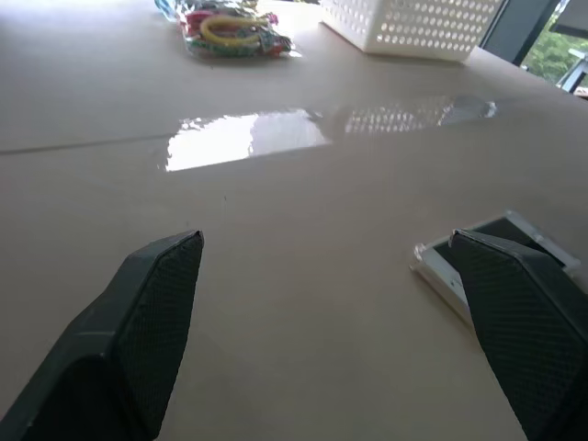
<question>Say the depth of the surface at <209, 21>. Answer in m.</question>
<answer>0.361 m</answer>
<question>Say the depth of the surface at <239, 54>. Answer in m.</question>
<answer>0.379 m</answer>
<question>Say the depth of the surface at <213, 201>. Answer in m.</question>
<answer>0.212 m</answer>
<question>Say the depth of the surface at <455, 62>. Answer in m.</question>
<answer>0.596 m</answer>
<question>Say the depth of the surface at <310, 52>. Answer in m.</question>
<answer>0.459 m</answer>
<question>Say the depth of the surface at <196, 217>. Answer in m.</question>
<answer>0.199 m</answer>
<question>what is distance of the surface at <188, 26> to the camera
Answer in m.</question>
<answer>0.382 m</answer>
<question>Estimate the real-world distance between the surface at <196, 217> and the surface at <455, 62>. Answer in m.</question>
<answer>0.575 m</answer>
